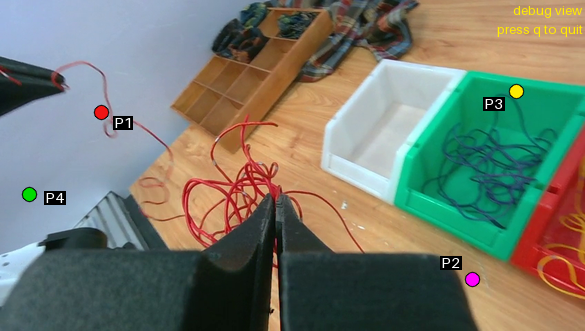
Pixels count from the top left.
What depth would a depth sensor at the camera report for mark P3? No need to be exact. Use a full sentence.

The camera's distance to mark P3 comes out to 0.32 m.

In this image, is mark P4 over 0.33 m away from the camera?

Yes.

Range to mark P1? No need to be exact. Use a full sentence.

The image puts mark P1 at a depth of 0.64 m.

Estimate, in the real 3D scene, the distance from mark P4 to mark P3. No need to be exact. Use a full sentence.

Between mark P4 and mark P3, the distance is 0.86 m.

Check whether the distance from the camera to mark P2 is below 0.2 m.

No.

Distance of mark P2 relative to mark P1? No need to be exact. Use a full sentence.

Between mark P1 and mark P2, the distance is 0.73 m.

